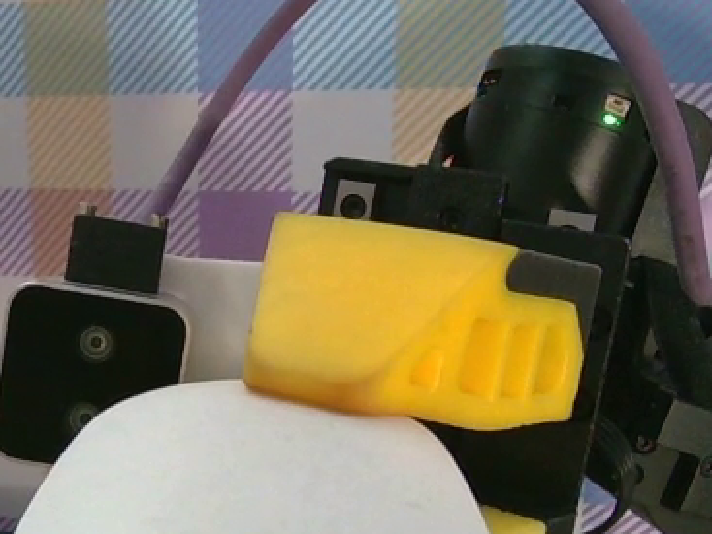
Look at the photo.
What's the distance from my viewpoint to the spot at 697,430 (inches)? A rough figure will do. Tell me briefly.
From the lens, the spot at 697,430 is about 9 inches away.
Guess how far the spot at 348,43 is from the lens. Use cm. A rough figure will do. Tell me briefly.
From where the picture was taken, the spot at 348,43 is about 67 centimetres away.
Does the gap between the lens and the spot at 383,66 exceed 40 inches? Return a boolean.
false
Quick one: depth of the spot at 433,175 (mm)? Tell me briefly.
The camera sees the spot at 433,175 at a depth of 166 millimetres.
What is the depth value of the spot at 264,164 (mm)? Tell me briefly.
In this image, the depth of the spot at 264,164 is roughly 688 millimetres.
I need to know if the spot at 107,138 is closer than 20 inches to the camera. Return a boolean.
false
